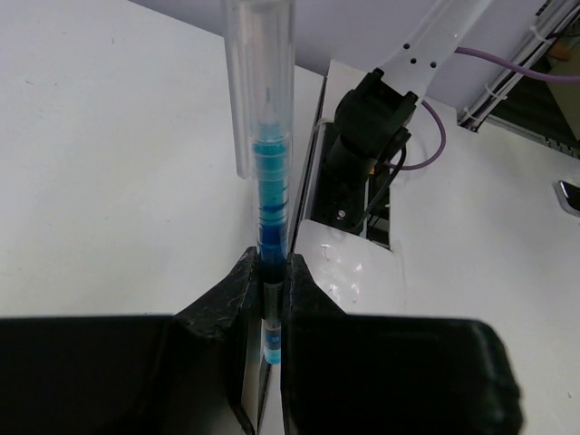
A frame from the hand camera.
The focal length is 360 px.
Operator: what's the gap in depth from the spot at pixel (117, 286) to the spot at pixel (79, 60)
1. 31.4 centimetres
2. 7.7 centimetres
3. 15.5 centimetres
4. 63.6 centimetres
Robot: 3
Operator: From where the camera is, is the spot at pixel (54, 45) the more distant one compared to the spot at pixel (416, 66)?
1. No
2. Yes
Robot: 2
Operator: How far does the camera sit from the spot at pixel (338, 159)?
1. 120.2 centimetres
2. 192.4 centimetres
3. 46.9 centimetres
4. 75.1 centimetres
Robot: 3
Operator: What depth does the camera see the spot at pixel (96, 395) at?
1. 3.0 centimetres
2. 4.4 centimetres
Robot: 1
